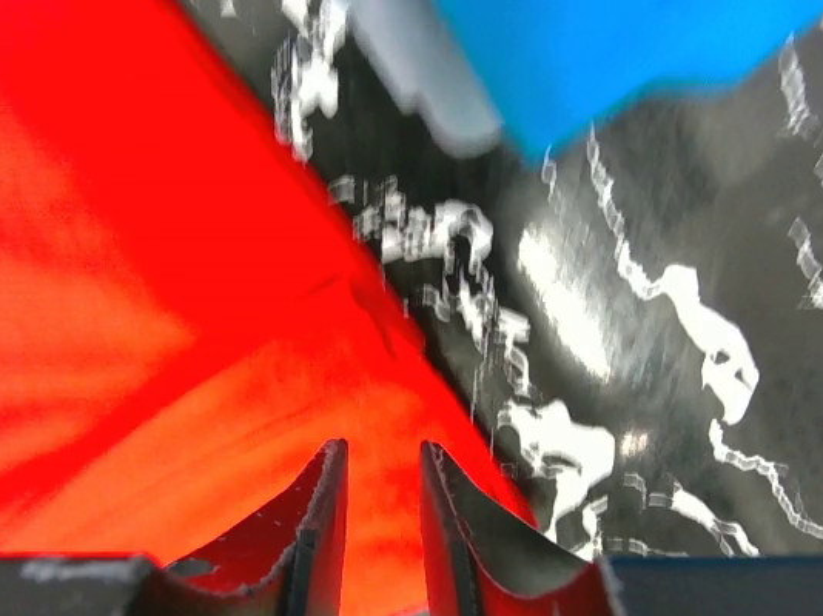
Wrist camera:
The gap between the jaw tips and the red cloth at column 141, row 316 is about 9.1 cm.
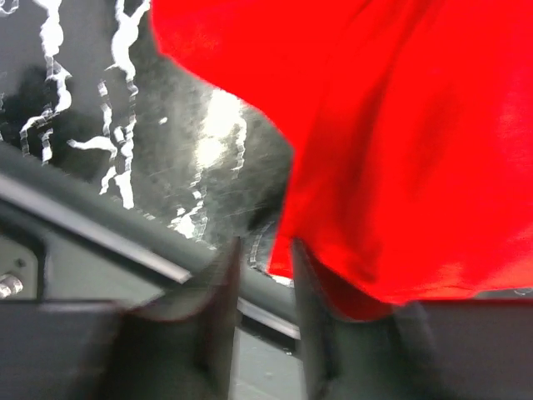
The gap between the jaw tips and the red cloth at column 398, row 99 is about 8.2 cm.
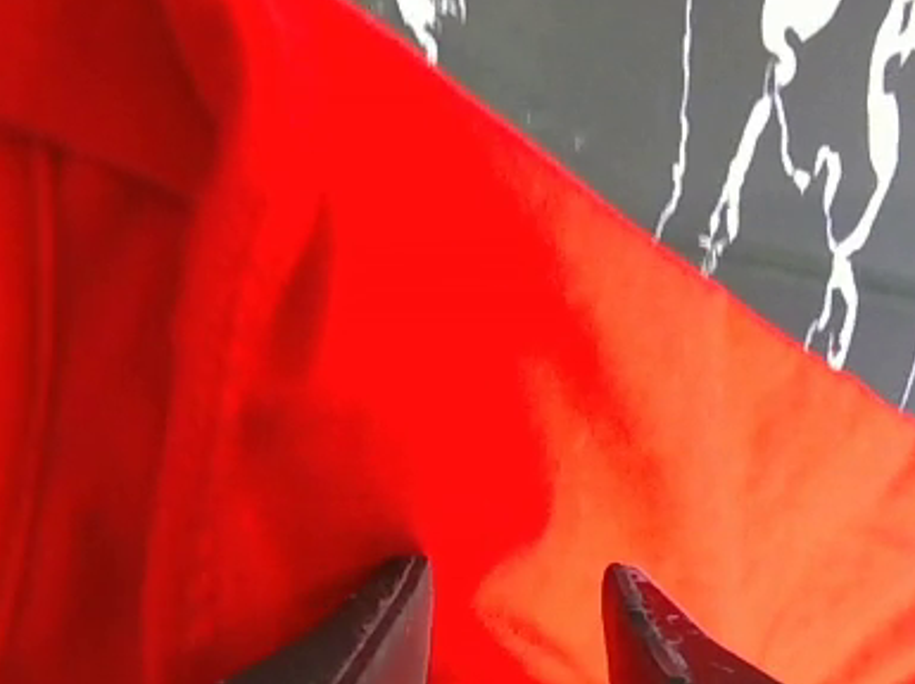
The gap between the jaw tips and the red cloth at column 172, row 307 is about 6.7 cm.
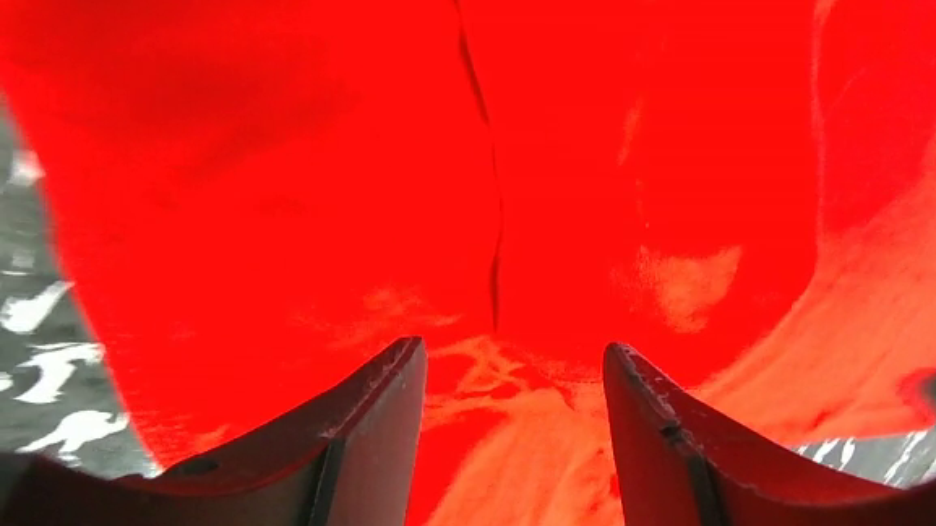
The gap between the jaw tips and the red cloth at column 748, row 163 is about 13.4 cm.
